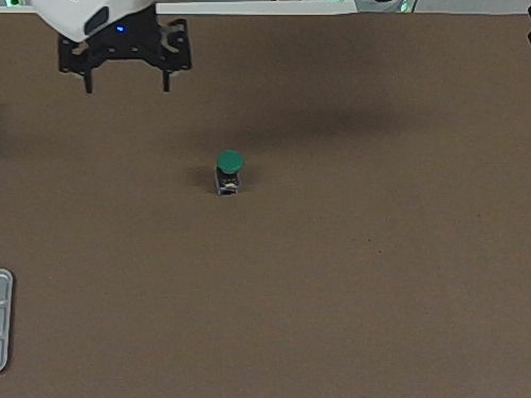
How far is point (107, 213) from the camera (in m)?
0.990
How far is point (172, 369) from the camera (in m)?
0.858
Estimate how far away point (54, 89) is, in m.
1.131
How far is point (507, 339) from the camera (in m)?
0.884
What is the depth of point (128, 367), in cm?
85.7
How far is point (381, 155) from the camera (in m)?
1.055
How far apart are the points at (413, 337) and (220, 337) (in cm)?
26.3
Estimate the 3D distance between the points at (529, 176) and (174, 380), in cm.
65.1
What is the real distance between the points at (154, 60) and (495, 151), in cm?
65.1
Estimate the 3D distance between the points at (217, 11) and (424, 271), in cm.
60.2
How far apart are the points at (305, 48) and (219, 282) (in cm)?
49.5
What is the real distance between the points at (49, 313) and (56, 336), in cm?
3.4
